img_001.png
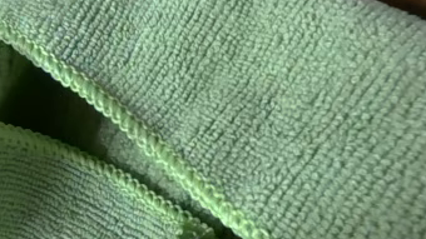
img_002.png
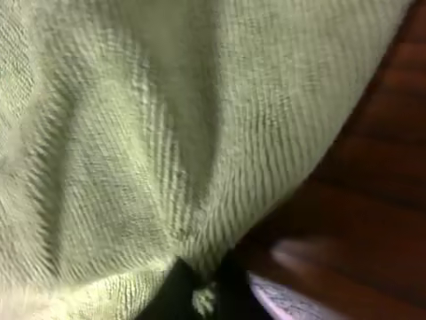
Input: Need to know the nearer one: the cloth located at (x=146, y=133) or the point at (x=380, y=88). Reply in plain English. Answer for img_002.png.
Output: The point at (x=380, y=88) is closest.
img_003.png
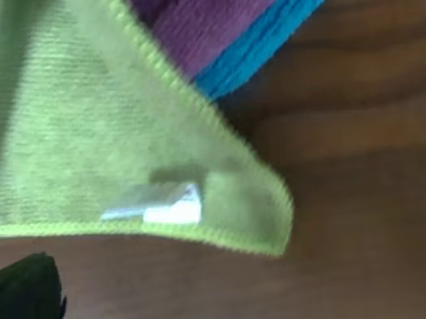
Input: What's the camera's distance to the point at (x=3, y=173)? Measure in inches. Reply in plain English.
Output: Looks like 7.1in.
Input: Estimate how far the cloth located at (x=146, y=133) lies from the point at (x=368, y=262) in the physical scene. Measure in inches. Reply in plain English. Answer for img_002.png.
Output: Roughly 3.1in in a straight line.
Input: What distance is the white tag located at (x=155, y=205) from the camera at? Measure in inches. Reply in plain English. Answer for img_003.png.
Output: The camera is 6.5in from the white tag located at (x=155, y=205).
